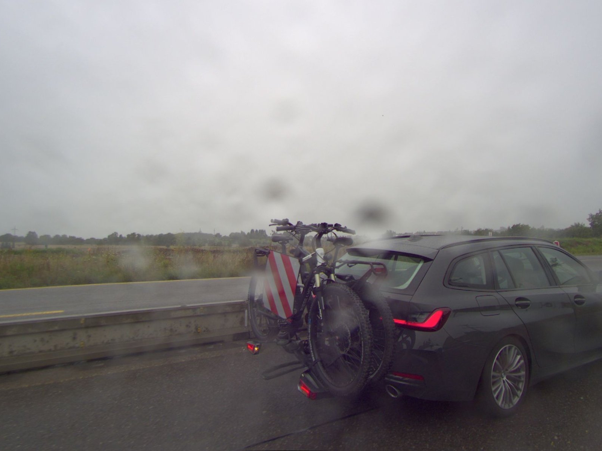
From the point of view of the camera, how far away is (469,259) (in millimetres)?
3559

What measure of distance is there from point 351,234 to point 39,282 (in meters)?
11.0

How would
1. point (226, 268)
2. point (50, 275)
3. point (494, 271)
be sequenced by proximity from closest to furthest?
point (226, 268), point (494, 271), point (50, 275)

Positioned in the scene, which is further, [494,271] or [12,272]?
[12,272]

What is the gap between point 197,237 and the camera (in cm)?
234

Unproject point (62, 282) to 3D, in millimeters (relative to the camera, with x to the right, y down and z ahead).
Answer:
(-6743, 1559, 10239)

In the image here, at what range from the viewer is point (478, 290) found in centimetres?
356

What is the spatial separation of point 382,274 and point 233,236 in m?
1.63

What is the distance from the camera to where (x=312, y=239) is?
332cm

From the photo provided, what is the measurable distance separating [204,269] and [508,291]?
8.45ft

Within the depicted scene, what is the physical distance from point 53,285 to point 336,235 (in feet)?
28.3

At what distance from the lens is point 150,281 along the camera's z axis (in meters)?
10.4

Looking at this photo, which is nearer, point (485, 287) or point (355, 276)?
point (355, 276)

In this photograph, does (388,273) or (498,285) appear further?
(388,273)

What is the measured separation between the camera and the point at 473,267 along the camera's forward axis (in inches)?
135

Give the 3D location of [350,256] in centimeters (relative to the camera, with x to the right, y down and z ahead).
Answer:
(36, 22, 272)

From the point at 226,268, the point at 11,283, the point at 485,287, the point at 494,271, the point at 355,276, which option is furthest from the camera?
the point at 11,283

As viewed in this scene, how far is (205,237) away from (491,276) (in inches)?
94.0

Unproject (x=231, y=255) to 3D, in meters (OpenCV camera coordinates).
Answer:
(-0.44, 0.18, 2.33)

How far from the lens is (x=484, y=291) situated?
3212 mm

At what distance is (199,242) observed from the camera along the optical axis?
2.57 meters

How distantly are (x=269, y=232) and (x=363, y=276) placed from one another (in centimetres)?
1870

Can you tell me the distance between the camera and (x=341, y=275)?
2.59 m
